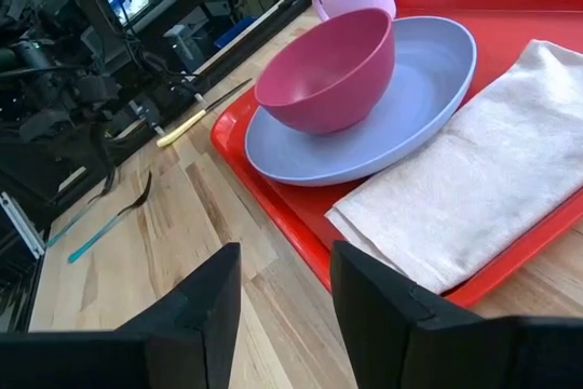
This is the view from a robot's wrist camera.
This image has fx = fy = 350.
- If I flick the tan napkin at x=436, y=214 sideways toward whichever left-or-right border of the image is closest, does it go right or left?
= right
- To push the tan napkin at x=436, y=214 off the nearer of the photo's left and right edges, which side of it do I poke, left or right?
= left
